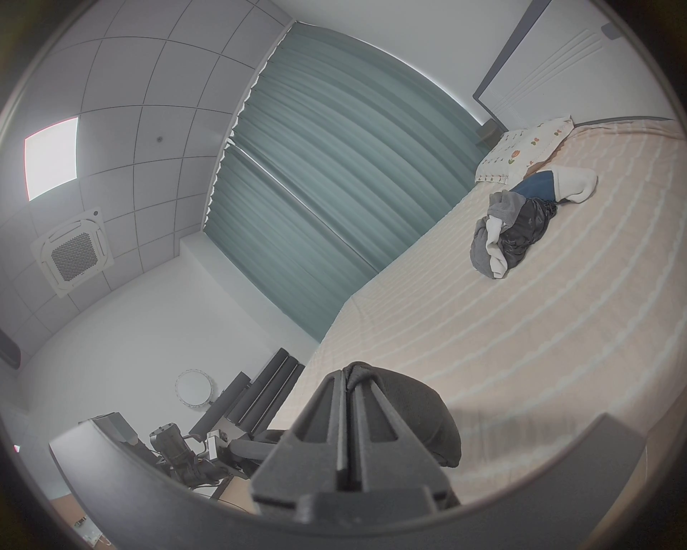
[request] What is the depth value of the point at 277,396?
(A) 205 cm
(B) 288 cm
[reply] A
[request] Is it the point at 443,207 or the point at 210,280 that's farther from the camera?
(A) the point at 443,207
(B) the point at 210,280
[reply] B
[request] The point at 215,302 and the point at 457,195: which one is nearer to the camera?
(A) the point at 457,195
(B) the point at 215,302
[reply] A
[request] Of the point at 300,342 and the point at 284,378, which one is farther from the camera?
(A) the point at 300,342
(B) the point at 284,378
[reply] A
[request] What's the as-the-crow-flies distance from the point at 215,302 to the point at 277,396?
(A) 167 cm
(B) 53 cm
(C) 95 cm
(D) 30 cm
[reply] A
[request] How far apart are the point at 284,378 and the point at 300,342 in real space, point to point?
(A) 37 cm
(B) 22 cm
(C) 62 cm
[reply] C
